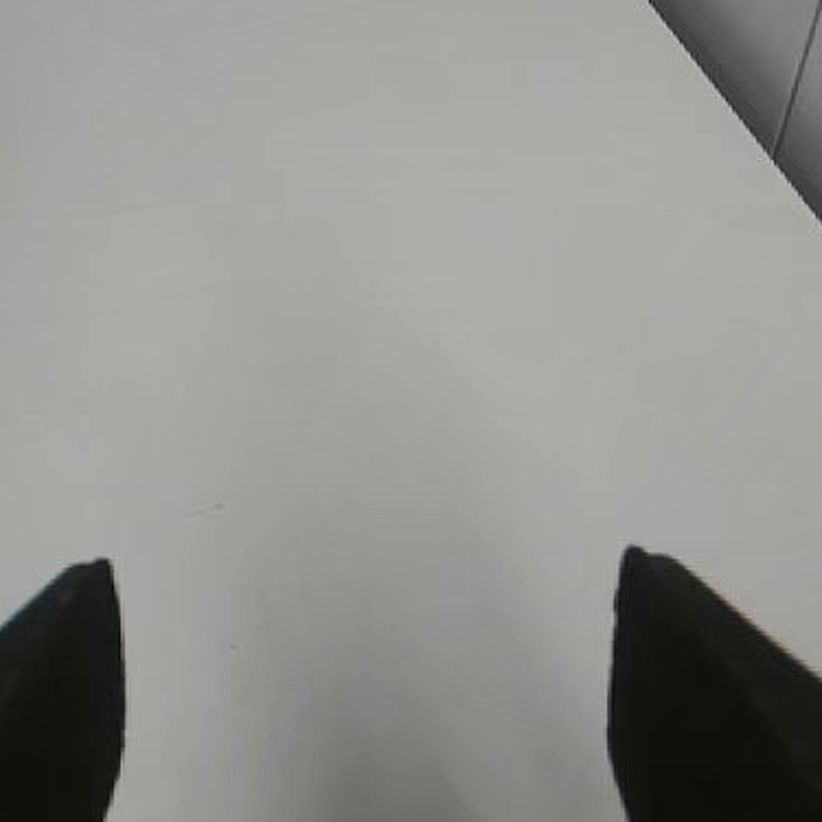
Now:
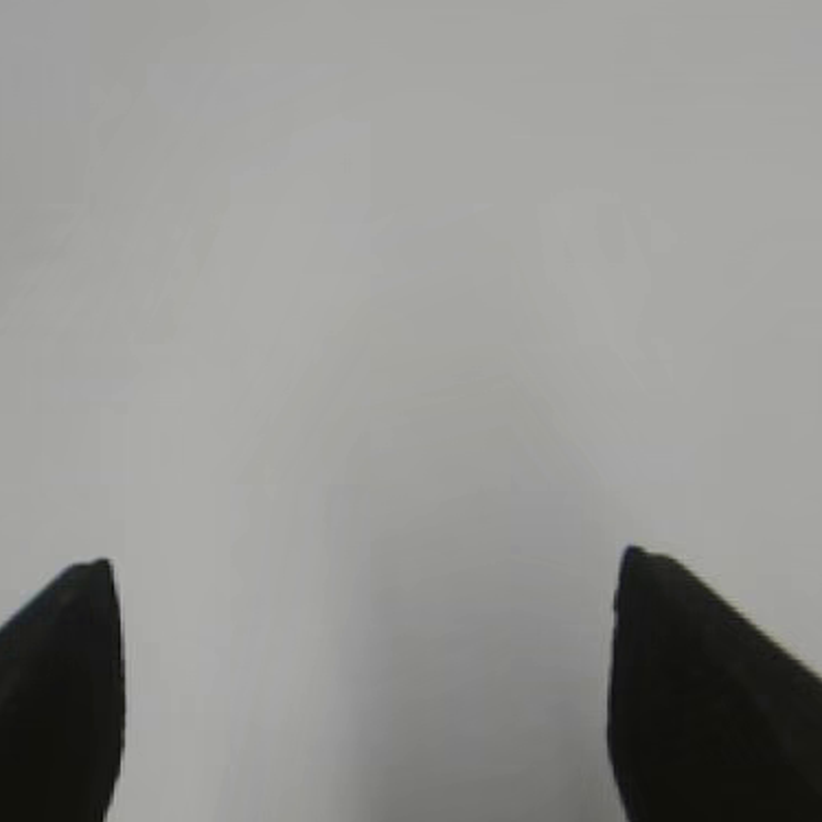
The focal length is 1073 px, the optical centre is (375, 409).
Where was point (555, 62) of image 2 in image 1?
[362, 57]
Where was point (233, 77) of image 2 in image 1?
[40, 108]
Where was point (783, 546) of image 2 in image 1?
[635, 494]
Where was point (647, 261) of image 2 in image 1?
[475, 241]
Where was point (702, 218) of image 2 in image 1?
[521, 192]
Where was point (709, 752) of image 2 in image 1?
on the gripper
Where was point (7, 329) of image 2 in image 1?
out of view
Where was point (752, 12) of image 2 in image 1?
out of view
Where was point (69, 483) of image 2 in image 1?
out of view
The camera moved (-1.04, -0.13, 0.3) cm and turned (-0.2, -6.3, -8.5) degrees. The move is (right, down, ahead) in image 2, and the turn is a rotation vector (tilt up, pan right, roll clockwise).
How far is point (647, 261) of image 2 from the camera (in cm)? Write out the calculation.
Match in image 1: (475, 241)
Lens distortion: small
With the camera's turn undone = (475, 241) rotated by (0.2, 6.3, 8.5) degrees = (620, 260)
Shift in x = 620 - 647 = -27 px
Pixels from centre = 620 - 375 = 245 px
Depth = (focal length · move right - pixels from centre · move ahead) / shift = (1073 · (-1.04) - 245 · 0.3) / (-27) = (-1115.92 - 73.5) / (-27) = -1189.42 / (-27) = 44.1 cm
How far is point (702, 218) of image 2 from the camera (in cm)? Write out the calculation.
Match in image 1: (521, 192)
Lens distortion: small
With the camera's turn undone = (521, 192) rotated by (0.2, 6.3, 8.5) degrees = (675, 216)
Shift in x = 675 - 702 = -27 px
Pixels from centre = 675 - 375 = 300 px
Depth = (focal length · move right - pixels from centre · move ahead) / shift = (1073 · (-1.04) - 300 · 0.3) / (-27) = (-1115.92 - 90) / (-27) = -1205.92 / (-27) = 44.7 cm
